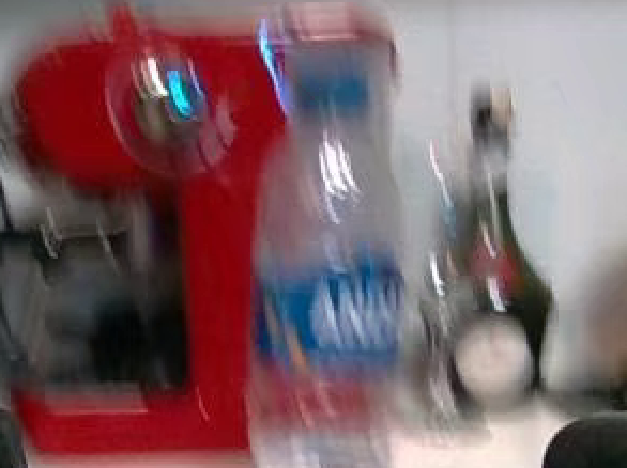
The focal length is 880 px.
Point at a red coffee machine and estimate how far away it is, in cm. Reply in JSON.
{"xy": [142, 125], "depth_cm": 50.9}
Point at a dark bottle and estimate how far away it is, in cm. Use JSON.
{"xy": [499, 342], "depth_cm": 64.2}
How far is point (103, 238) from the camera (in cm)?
59.8
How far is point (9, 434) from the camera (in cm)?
9.5
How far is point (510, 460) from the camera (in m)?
0.53
